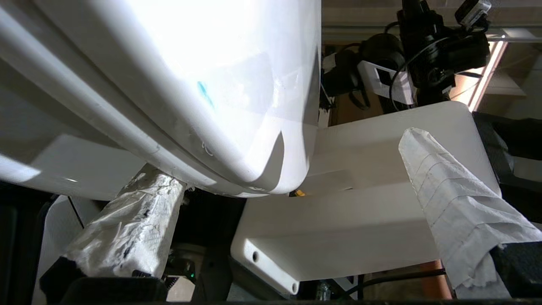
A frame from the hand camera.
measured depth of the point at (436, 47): 0.477 metres.
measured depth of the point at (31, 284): 0.264 metres.
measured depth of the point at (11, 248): 0.267 metres.
